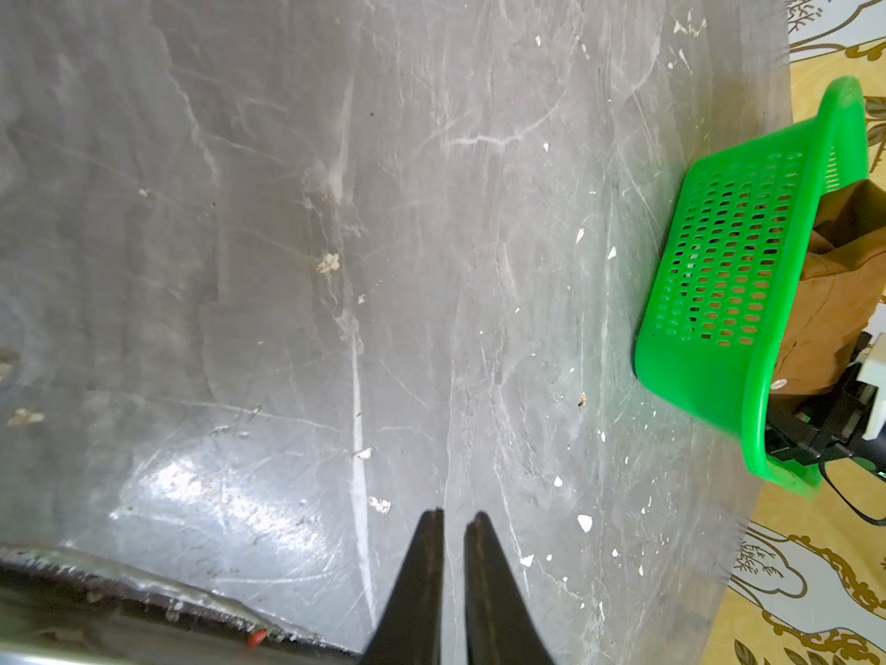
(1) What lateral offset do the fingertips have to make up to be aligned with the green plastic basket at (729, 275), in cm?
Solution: 20.2 cm right.
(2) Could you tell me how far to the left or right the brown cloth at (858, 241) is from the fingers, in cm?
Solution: 31.4 cm right to line up with the brown cloth at (858, 241).
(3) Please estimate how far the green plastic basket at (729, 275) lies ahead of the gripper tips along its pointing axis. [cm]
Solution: It's 19.0 cm.
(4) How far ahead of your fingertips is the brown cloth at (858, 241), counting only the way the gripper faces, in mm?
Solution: 217 mm forward.
